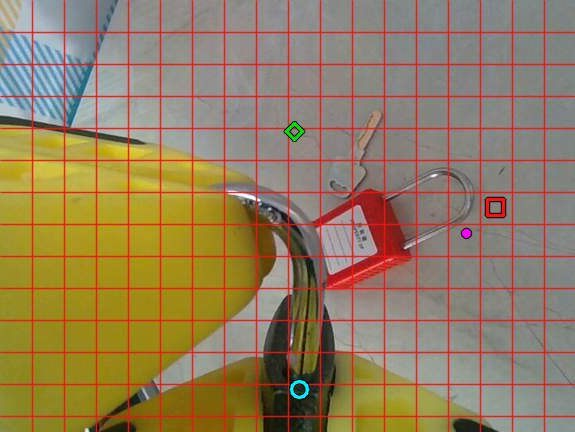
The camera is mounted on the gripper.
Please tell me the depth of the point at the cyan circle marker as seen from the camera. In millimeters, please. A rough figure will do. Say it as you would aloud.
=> Sixty-seven millimetres.
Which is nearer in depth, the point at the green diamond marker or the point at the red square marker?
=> The point at the red square marker.
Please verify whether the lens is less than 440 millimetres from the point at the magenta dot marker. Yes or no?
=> Yes.
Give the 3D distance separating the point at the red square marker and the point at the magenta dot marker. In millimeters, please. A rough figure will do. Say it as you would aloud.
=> Seventeen millimetres.
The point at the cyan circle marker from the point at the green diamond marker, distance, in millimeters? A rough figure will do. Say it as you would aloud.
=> Two hundred nineteen millimetres.
